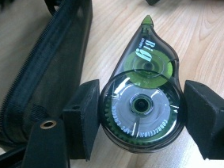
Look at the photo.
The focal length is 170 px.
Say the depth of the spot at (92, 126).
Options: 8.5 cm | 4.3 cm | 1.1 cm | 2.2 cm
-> 8.5 cm
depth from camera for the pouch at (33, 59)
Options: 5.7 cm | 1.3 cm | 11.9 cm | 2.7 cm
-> 11.9 cm
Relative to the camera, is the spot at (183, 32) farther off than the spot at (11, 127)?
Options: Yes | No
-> Yes
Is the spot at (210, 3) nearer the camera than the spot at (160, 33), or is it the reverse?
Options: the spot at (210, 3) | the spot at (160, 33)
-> the spot at (160, 33)
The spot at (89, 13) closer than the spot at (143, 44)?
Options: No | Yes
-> No
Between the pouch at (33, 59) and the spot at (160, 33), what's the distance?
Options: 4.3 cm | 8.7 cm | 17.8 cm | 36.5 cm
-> 17.8 cm
